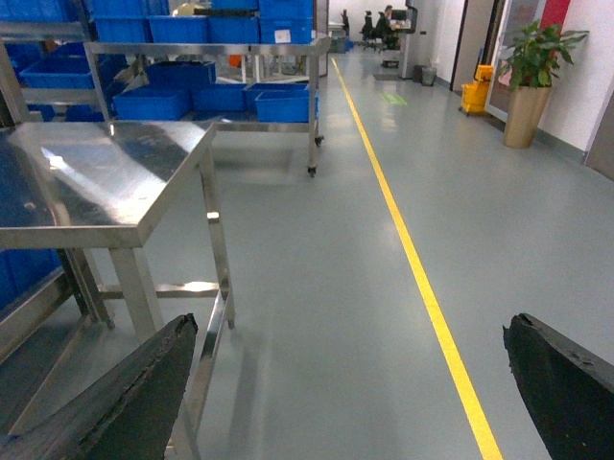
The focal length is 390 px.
Identify the one closer to the camera: the point at (580, 412) or the point at (79, 290).

the point at (580, 412)

How far does the point at (295, 25) lie from the point of view of this shot in meters?

around 2.5 metres

Can you see whether the point at (178, 364) or the point at (93, 421) is farther from the camera?

the point at (178, 364)

If you measured straight from the point at (295, 25) to the point at (427, 326) with a ruler, what would you get in meters?

around 2.1 metres

